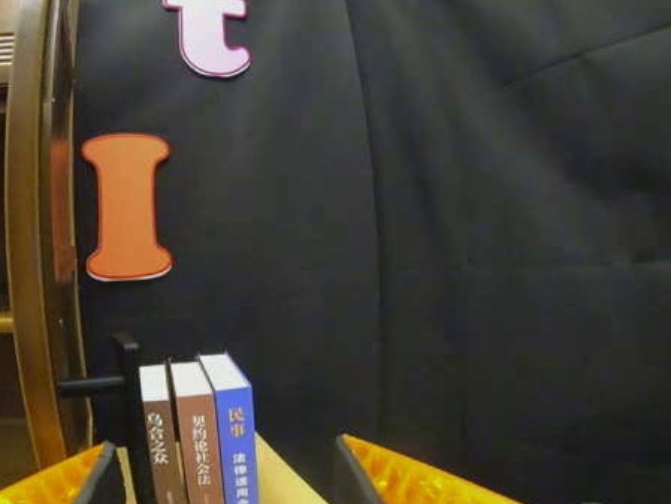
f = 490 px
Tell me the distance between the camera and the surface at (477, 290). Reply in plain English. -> The surface at (477, 290) sits about 36.5 inches away.
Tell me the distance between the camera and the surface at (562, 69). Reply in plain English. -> The surface at (562, 69) sits about 28.7 inches away.
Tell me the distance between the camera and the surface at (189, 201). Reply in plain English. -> The surface at (189, 201) sits about 38.5 inches away.
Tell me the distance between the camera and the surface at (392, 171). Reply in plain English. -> The surface at (392, 171) sits about 44.1 inches away.
